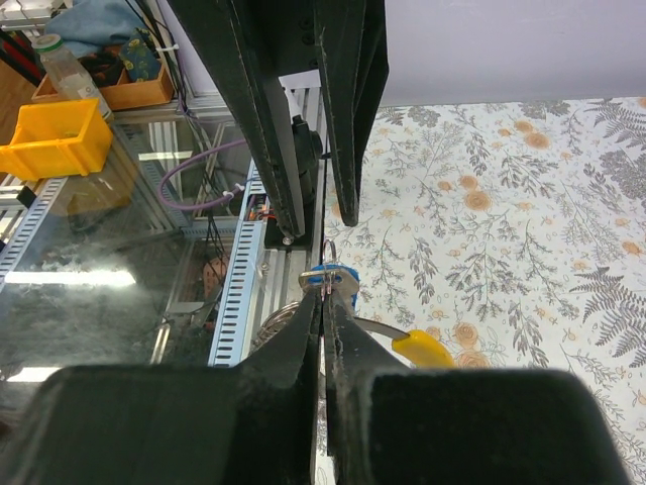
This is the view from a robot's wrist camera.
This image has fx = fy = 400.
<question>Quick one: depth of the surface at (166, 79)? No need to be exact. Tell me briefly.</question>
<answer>It's 784 mm away.</answer>
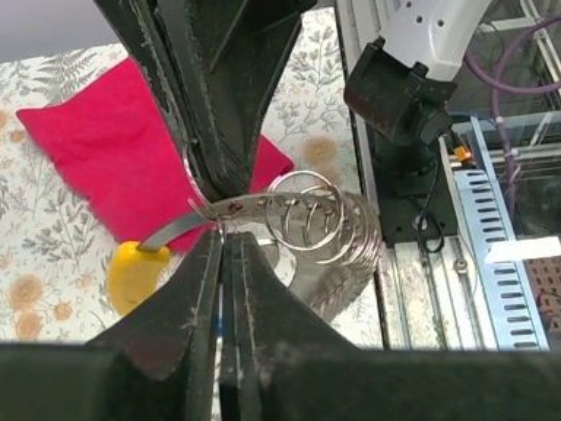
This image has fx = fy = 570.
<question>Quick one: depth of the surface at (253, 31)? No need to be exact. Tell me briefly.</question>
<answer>It's 190 mm away.</answer>
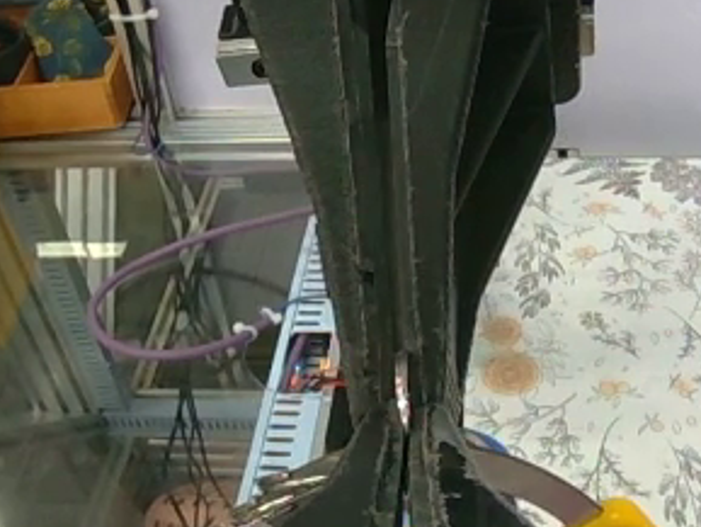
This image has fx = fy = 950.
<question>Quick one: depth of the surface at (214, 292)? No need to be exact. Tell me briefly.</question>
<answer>It's 734 mm away.</answer>
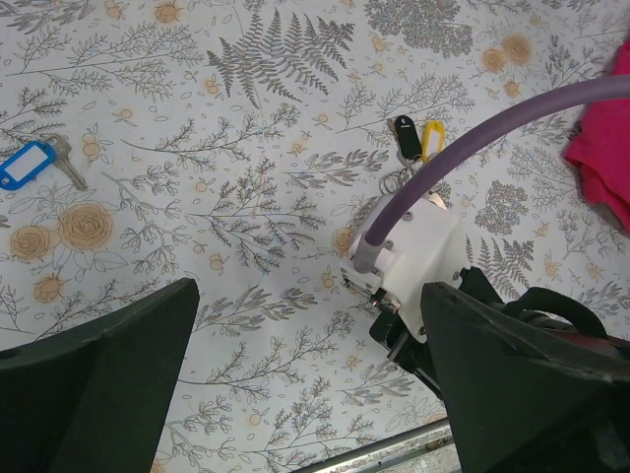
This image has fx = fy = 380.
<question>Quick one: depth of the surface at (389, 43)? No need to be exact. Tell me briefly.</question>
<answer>It's 406 mm away.</answer>
